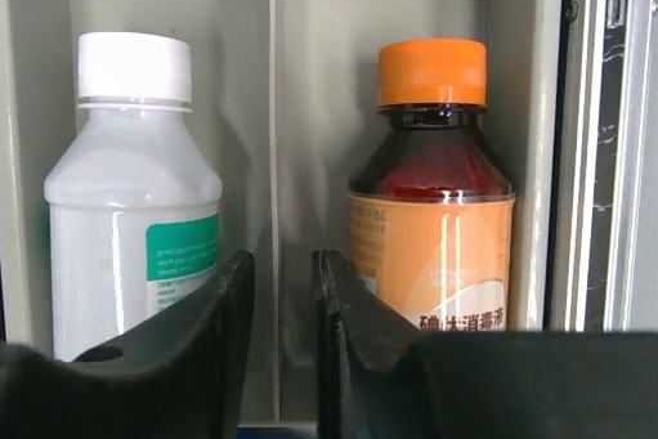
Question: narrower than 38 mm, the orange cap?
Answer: Yes

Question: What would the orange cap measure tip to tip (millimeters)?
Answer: 26

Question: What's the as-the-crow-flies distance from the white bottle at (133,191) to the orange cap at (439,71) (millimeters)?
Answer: 79

